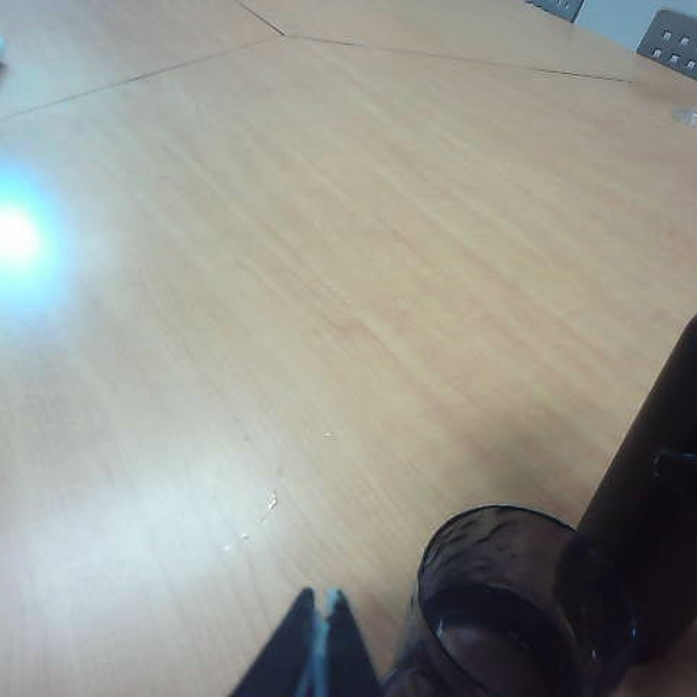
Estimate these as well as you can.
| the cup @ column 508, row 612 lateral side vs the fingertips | right |
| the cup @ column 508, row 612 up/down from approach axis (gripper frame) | 6.4 inches down |
